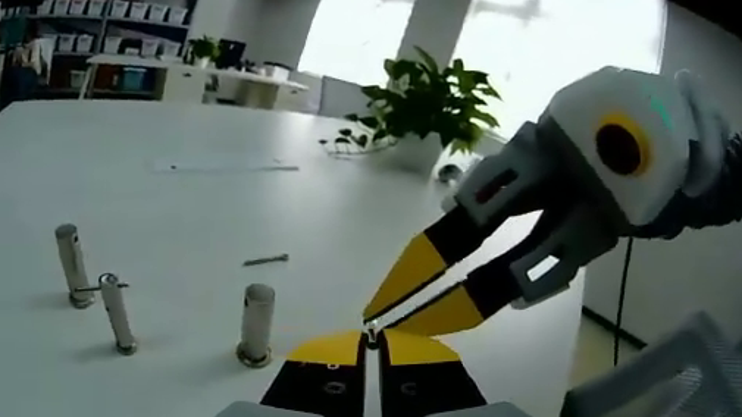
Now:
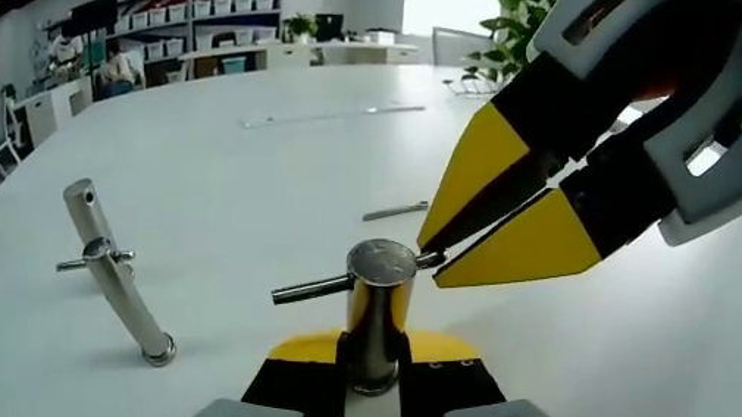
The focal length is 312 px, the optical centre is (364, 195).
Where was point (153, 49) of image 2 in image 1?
[65, 40]
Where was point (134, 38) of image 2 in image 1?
[51, 25]
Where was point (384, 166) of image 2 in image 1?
[262, 223]
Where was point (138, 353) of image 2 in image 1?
[113, 345]
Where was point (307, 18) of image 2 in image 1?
[212, 42]
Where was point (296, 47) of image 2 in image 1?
[195, 70]
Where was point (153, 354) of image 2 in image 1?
[123, 346]
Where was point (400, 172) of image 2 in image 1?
[274, 229]
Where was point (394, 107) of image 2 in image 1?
[275, 166]
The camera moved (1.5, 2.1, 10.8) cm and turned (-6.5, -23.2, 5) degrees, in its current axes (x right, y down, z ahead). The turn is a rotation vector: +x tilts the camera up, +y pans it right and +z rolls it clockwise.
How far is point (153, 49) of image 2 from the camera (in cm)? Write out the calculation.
Match in image 1: (65, 40)
Lens distortion: too large to triangulate
Depth by eye: about 368.0 cm
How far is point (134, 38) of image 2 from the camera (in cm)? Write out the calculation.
Match in image 1: (51, 25)
Lens distortion: too large to triangulate
Depth by eye: about 346.4 cm
